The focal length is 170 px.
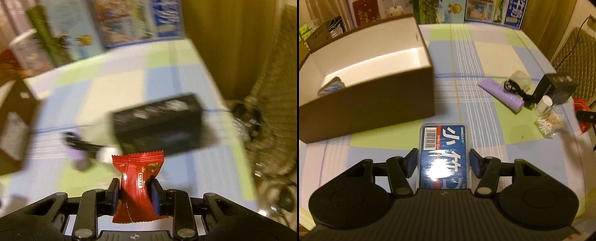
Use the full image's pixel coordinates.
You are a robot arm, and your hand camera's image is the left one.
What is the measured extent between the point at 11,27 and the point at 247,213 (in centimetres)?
188.1

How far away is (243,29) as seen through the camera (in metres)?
0.595

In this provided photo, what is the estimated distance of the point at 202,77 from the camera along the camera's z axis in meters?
0.389

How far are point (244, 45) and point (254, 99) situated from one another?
0.822 feet

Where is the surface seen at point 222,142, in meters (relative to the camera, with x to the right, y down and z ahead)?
(0.123, 0.033, 0.268)

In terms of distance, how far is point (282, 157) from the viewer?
0.532 m

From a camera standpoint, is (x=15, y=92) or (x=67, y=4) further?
(x=67, y=4)

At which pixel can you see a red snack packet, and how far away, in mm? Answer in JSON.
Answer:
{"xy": [137, 185], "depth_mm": 124}

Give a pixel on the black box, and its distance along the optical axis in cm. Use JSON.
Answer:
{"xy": [158, 124], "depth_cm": 21.9}

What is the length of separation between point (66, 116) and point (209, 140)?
31.2 cm

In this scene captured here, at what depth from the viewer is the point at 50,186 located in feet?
0.845

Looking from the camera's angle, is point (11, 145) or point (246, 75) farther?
point (246, 75)

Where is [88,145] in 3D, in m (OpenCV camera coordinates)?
(-0.098, 0.040, 0.269)

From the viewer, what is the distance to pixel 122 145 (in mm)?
232

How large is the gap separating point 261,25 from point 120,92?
2.286ft

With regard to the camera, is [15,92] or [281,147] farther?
[281,147]

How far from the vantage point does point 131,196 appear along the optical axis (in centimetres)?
12.0

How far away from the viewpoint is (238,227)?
0.174 feet

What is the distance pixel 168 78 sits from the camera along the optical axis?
40.4 centimetres
